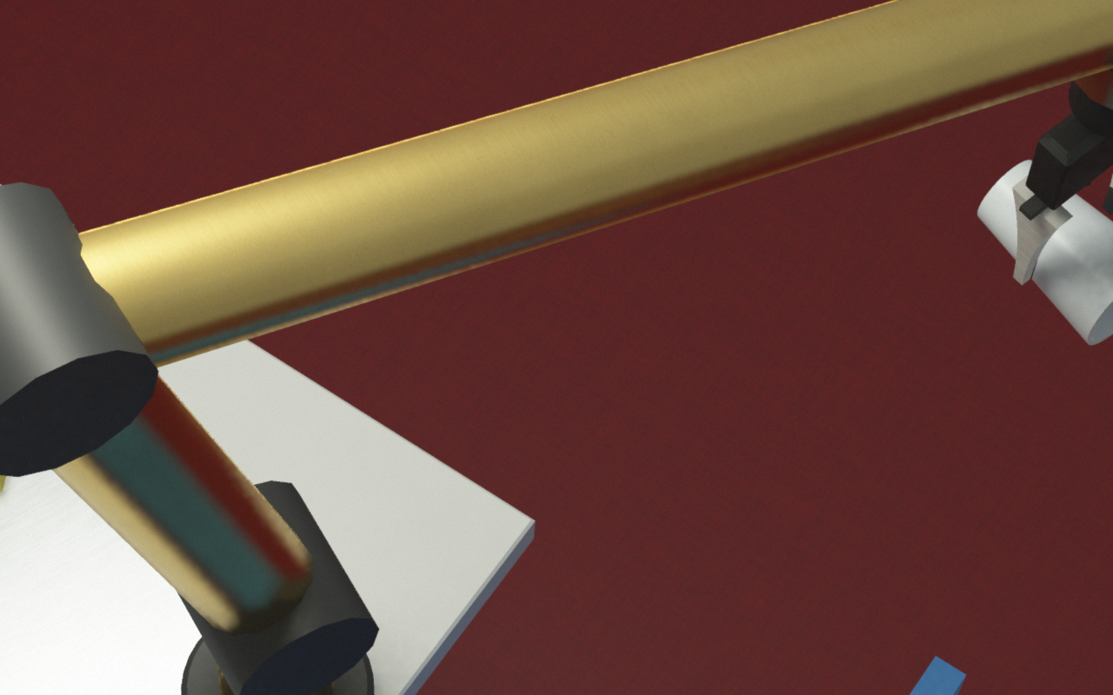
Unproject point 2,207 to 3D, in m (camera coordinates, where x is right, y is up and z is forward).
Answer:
(-0.234, 0.059, 1.332)

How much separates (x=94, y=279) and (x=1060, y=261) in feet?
2.460

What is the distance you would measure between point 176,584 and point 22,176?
1446 millimetres

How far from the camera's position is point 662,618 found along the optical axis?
2794mm

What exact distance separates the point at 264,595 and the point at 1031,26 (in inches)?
19.28

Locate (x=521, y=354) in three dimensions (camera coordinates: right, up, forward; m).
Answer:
(-0.033, -0.006, 2.916)

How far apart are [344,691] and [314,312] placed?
47.9 centimetres

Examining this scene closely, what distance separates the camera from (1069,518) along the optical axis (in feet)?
9.382

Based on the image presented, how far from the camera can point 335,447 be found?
1.949 meters

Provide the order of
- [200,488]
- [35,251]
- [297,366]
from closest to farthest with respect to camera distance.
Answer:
[35,251]
[200,488]
[297,366]

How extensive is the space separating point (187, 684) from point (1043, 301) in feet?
4.402

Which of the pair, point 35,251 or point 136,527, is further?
point 136,527

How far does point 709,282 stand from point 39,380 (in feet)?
5.596

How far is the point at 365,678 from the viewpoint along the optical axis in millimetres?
1838

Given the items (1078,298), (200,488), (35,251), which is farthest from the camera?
(1078,298)

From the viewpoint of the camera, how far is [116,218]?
296.7 centimetres

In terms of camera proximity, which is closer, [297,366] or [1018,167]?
[1018,167]

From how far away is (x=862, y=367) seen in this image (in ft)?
9.597

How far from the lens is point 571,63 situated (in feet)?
10.081

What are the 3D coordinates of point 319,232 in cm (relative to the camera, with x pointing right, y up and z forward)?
(-10.4, 5.1, 138.8)

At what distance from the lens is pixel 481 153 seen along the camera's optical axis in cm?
143.8

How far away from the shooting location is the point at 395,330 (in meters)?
2.922

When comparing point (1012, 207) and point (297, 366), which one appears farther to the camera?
point (297, 366)
